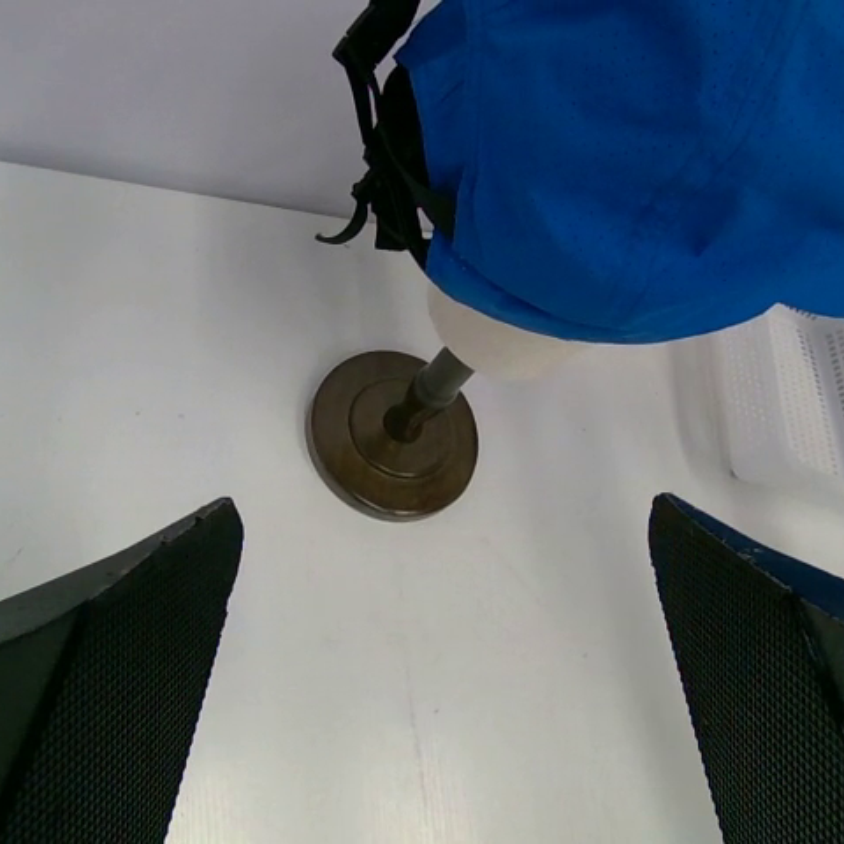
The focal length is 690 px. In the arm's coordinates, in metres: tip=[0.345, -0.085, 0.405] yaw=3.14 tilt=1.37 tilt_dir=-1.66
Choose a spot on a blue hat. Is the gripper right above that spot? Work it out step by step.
Blue hat: pixel (665, 167)
Where the gripper would land: (226, 695)
Offset right in the image: about 0.069 m
Offset up in the image: about 0.117 m
Image right, in the arm's axes = (cos(yaw), sin(yaw)) = (cos(3.14), sin(3.14)) = (-1.000, 0.002)
Image up, in the arm's axes = (-sin(yaw), cos(yaw)) = (-0.002, -1.000)
Move = offset right * image right + offset up * image up = 0.069 * (-1.000, 0.002) + 0.117 * (-0.002, -1.000) = (-0.069, -0.117) m
Goal = tip + move = (0.345, -0.085) + (-0.069, -0.117) = (0.276, -0.202) m
Distance to move = sqrt((-0.069)^2 + (-0.117)^2) = 0.136 m
Lined up (within 0.02 m)? 0.136 >= 0.02, so no
